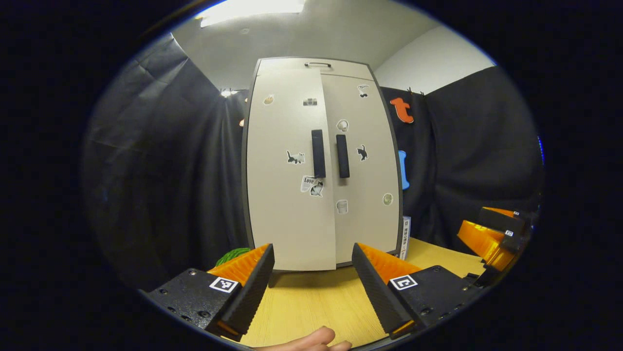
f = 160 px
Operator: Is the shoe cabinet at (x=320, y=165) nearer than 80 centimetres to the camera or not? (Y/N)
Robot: Y.
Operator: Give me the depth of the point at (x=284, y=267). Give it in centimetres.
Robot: The point at (x=284, y=267) appears at a camera distance of 35.6 centimetres.
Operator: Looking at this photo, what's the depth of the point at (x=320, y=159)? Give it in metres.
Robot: The distance from the camera to the point at (x=320, y=159) is 0.379 metres.
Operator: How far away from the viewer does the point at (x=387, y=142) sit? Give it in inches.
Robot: The camera is separated from the point at (x=387, y=142) by 19.3 inches.
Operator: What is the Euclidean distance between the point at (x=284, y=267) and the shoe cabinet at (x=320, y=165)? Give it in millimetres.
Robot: Measured in 3D, the distance from the point at (x=284, y=267) to the shoe cabinet at (x=320, y=165) is 327 millimetres.
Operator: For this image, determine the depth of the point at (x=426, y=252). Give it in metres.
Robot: In camera coordinates, the point at (x=426, y=252) has a depth of 0.534 metres.
